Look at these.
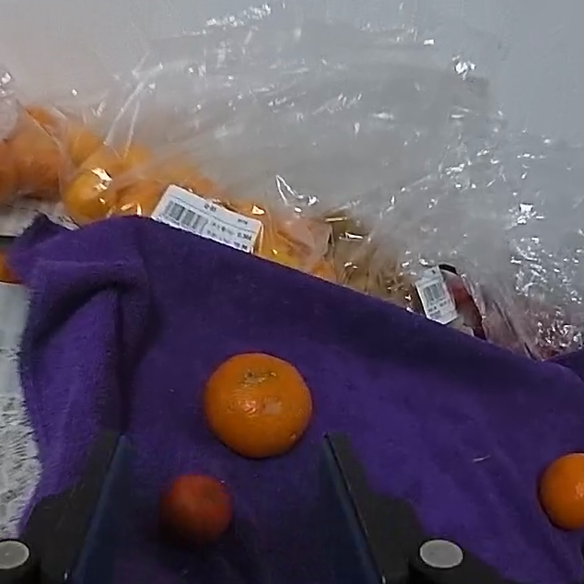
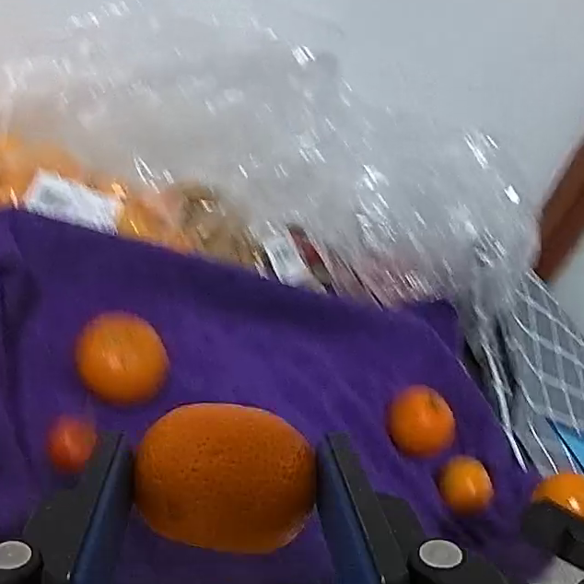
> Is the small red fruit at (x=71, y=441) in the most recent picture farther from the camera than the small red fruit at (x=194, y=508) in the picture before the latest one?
yes
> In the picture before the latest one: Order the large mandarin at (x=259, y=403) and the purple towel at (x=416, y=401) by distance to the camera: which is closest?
large mandarin
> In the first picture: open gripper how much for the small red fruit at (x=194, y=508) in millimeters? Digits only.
23
